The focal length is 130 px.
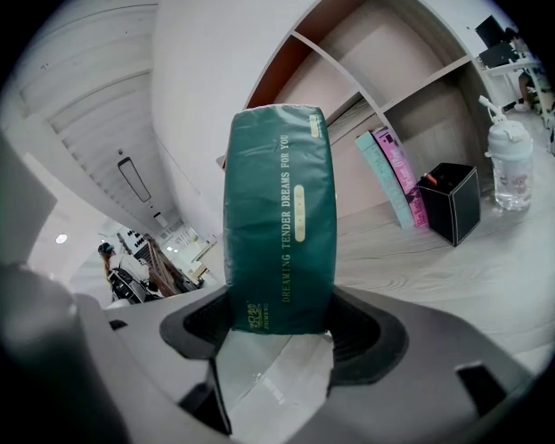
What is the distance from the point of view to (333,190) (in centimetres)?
9.3

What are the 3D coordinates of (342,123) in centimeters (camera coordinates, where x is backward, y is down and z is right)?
(-34.2, -30.8, 20.3)

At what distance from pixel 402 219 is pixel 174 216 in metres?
4.925

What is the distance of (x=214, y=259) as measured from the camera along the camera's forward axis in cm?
136.8

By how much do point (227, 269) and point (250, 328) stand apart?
0.050m

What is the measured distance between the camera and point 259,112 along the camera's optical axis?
0.099 metres

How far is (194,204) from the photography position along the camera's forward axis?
6.487 feet

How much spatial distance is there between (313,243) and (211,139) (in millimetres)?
983

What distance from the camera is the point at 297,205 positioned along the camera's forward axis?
0.090 m

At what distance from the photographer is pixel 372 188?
418mm

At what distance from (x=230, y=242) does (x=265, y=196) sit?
0.134ft

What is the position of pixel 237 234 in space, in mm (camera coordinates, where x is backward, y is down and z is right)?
(-92, 8, -28)

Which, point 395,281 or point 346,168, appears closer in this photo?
point 395,281

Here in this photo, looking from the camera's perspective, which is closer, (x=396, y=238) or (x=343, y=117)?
(x=396, y=238)

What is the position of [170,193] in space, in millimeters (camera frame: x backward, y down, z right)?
(-2908, -740, -2747)

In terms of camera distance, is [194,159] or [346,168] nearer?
[346,168]

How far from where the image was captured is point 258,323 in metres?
0.088

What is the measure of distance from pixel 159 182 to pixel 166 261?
2.263m

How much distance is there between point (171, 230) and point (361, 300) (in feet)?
16.222

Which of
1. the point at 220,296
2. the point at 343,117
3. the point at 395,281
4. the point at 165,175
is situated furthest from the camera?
the point at 165,175

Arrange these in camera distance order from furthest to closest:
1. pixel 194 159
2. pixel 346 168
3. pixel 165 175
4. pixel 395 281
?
pixel 165 175 > pixel 194 159 > pixel 346 168 > pixel 395 281

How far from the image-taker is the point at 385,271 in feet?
0.791

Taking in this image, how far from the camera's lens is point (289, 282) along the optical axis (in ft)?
0.286
